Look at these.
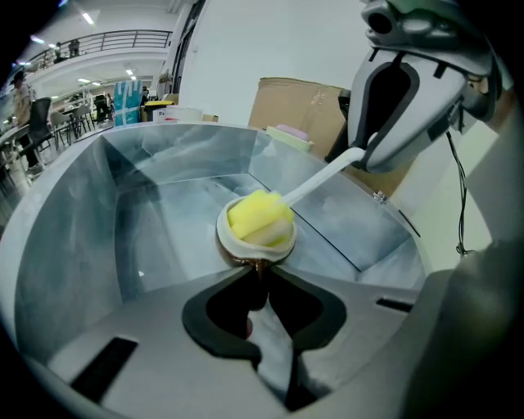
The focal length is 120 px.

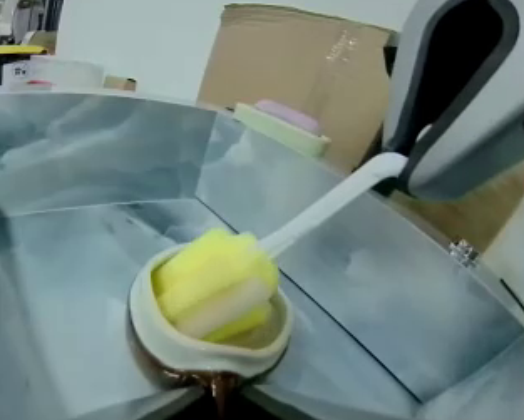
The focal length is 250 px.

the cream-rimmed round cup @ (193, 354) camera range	0.10 meters
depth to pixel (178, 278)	0.12 meters
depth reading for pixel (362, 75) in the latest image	0.36 meters
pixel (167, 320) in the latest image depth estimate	0.11 meters
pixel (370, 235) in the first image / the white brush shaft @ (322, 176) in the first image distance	0.19 meters
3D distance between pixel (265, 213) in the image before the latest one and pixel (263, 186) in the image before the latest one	0.23 meters
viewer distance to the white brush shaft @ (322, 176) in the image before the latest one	0.09 meters
